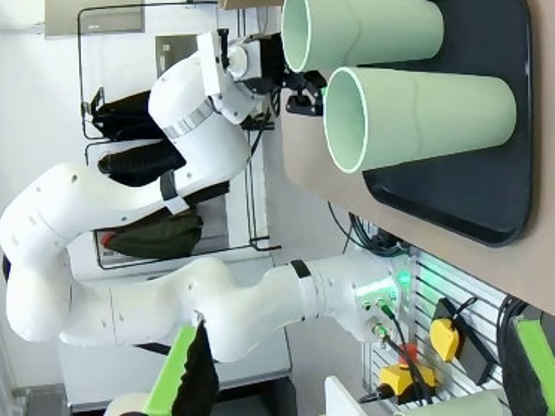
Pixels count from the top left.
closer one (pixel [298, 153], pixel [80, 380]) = pixel [298, 153]
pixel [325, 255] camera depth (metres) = 3.31
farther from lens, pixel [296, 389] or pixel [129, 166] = pixel [296, 389]
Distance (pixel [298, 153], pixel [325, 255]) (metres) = 2.30
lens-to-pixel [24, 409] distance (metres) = 4.22
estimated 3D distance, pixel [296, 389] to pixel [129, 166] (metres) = 2.35
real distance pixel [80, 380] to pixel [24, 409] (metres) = 0.67
